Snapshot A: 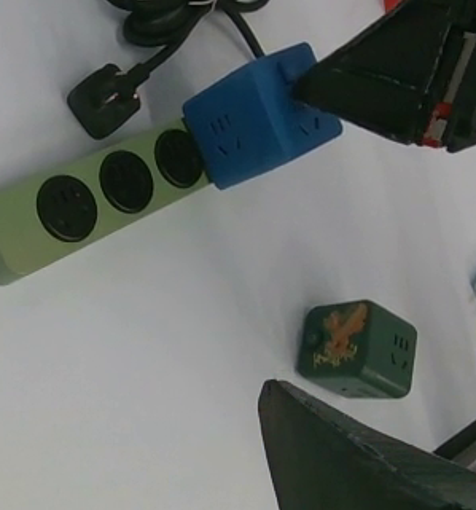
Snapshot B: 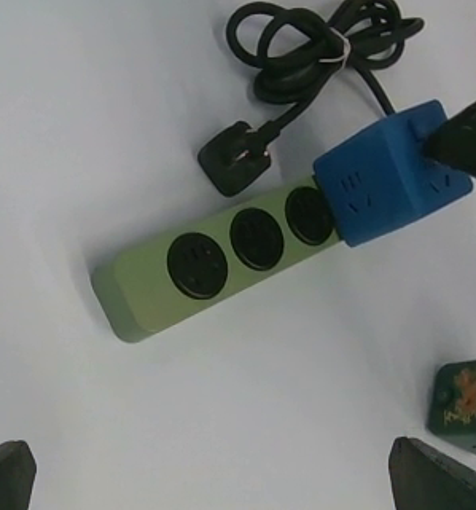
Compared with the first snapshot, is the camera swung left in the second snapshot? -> yes
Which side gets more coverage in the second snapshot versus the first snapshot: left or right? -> left
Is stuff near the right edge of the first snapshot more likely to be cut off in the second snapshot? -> yes
